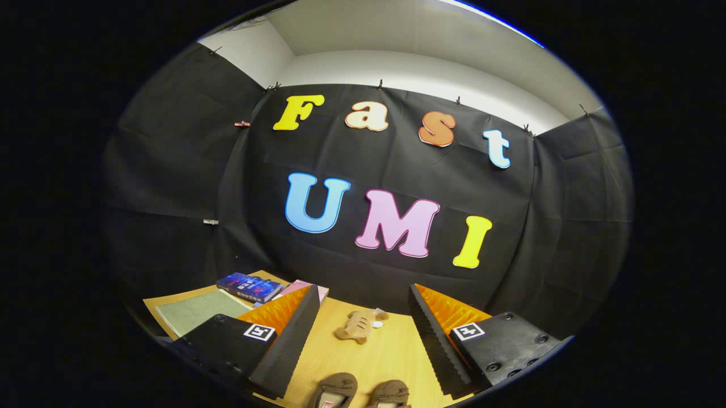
which one is more distant the blue book at (249, 286) or the small tan plush toy at (357, 327)
Answer:
the blue book
Give me the depth of the spot at (476, 259). (Unit: cm) Round it. Write numbers in words.
Answer:
eighty-three centimetres
Estimate how far from the lens the spot at (279, 138) is. (Unit: cm) Round it. Write numbers in words.
Answer:
ninety-nine centimetres
Does the gap between the lens and the spot at (387, 179) exceed 45 centimetres? Answer yes or no.
Answer:
yes
Depth estimate for the spot at (332, 151), please. (Unit: cm) Round it. Write numbers in words.
Answer:
ninety-three centimetres
please estimate depth for the spot at (426, 132)
(Unit: cm) Round it. Write numbers in words.
Answer:
eighty-nine centimetres
Please report the distance between the lens and the spot at (472, 212). (Unit: cm) Round it. Write numbers in words.
Answer:
eighty-four centimetres
What's the range from the camera to the spot at (506, 118)? (Unit: cm) Round it. Write numbers in words.
Answer:
eighty-nine centimetres
